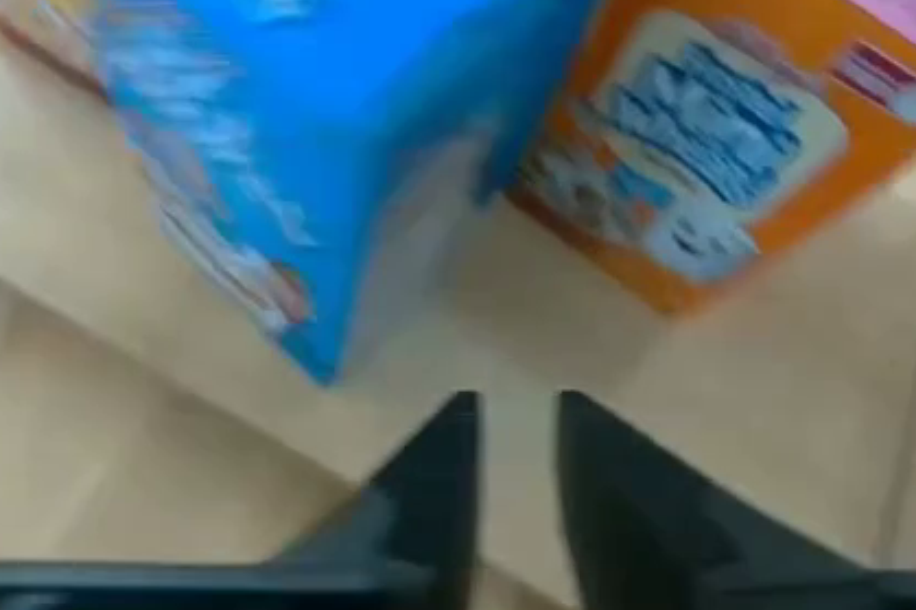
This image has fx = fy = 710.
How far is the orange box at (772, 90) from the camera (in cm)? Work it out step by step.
Real size ~ 6.9 cm
Edges: (607, 7), (907, 159)
Size in pixels = sqrt((907 - 607)**2 + (159 - 7)**2) = 336 px
Distance = focal length * real size / size in pixels = 710 * 6.9 / 336 = 14.6 cm
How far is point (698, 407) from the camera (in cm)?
22.4
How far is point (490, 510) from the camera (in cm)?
19.8
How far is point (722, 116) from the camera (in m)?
0.156
